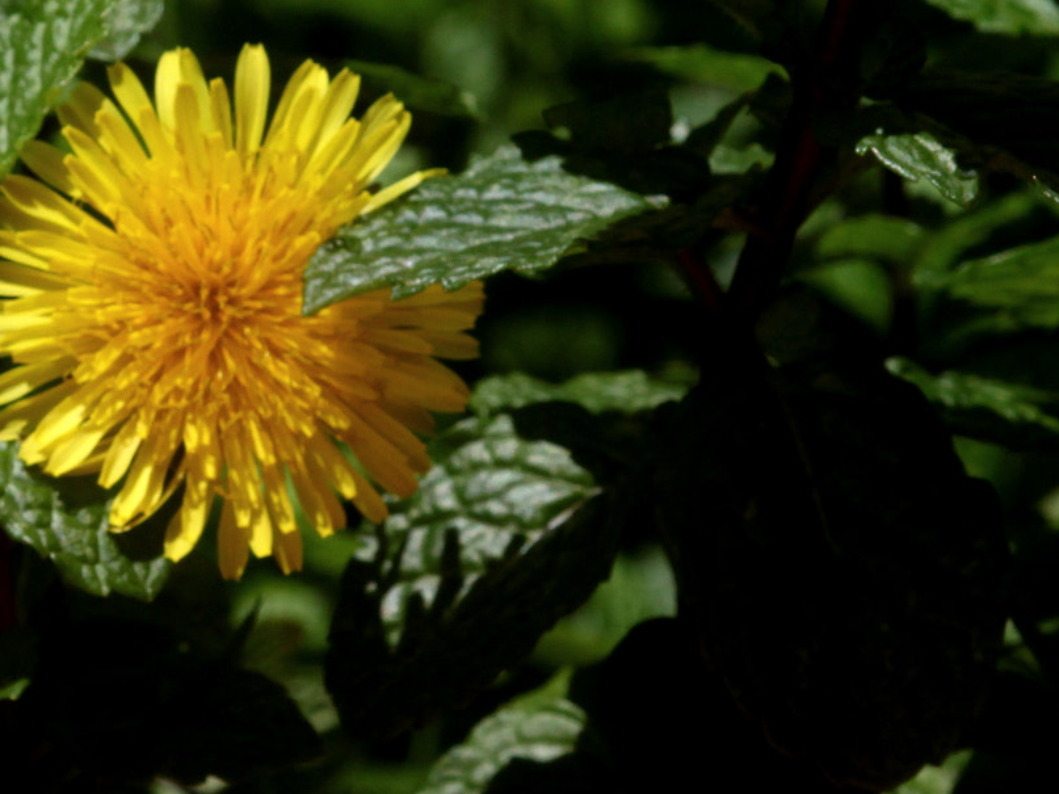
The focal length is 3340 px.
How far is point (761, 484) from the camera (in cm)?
24.1
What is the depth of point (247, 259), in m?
0.23
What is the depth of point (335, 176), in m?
0.24
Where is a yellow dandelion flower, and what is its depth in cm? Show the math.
Position in the image: (210, 307)
Endpoints: (82, 88), (340, 528)
Size in pixels = sqrt((340 - 82)^2 + (528 - 88)^2) = 510 px
Physical size ≈ 3.6 cm
Distance = focal length * physical size / size in pixels = 3340 * 3.6 / 510 = 23.6 cm
